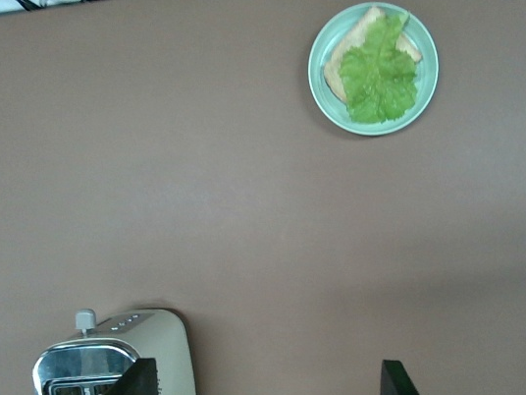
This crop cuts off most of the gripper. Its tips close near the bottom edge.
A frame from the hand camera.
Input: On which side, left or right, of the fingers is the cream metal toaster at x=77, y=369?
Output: From what I can see, left.
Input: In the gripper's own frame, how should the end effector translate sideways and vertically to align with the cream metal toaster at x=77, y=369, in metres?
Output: Go 0.267 m left and 0.133 m down.
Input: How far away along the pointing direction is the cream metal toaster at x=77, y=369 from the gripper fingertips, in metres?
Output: About 0.309 m, forward only.
